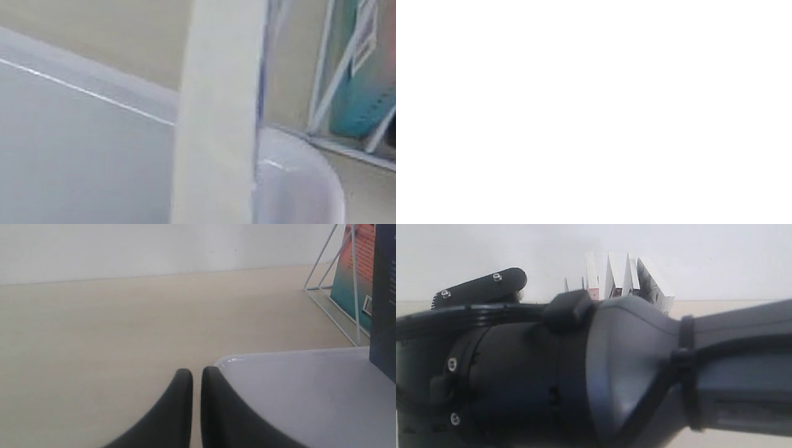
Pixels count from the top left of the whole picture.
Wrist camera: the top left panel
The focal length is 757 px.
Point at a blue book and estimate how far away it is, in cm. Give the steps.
Location: (222, 86)
Edges: (175, 145), (257, 150)
Apparent span = √((257 - 175)² + (150 - 145)²) = 82 px
Real span ≈ 1.1 cm
Distance = focal length × real span / apparent span = 757 × 1.1 / 82 = 10.2 cm
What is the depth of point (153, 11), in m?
0.367
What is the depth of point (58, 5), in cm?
35.7
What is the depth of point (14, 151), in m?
0.319
